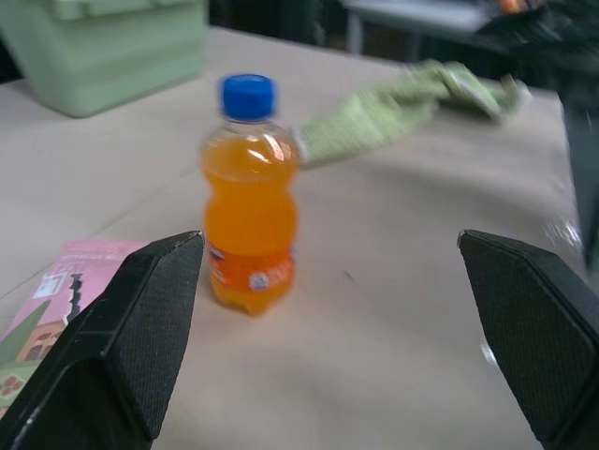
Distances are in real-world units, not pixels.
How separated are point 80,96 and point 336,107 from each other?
32.4cm

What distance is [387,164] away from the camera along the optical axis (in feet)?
1.329

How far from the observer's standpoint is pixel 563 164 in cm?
42.4

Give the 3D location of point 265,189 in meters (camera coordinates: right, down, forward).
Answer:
(-0.017, -0.018, 0.186)

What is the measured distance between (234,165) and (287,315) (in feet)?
0.368

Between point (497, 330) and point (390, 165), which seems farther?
point (390, 165)

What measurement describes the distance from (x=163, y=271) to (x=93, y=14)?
0.433 meters

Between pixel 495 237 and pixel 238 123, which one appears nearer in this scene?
pixel 495 237

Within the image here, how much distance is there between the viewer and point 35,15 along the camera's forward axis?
374 millimetres

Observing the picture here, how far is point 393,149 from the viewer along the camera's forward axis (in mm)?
434

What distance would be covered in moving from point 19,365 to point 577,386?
0.196 m

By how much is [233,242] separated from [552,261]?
152 mm

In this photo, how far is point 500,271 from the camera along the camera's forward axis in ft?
0.270

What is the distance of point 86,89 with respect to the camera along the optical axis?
429mm

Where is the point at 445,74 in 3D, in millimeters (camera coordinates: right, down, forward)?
(200, -208, 502)

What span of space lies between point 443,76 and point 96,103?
1.482 feet

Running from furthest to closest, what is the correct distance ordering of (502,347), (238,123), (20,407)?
(238,123) > (502,347) > (20,407)

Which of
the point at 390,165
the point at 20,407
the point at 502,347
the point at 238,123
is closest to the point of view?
the point at 20,407

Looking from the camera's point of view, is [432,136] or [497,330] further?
[432,136]

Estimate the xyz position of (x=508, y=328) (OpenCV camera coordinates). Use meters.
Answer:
(0.045, 0.022, 0.078)

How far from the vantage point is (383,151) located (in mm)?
429

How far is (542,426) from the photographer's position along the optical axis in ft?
0.219

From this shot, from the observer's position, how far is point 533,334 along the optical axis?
7.0 centimetres
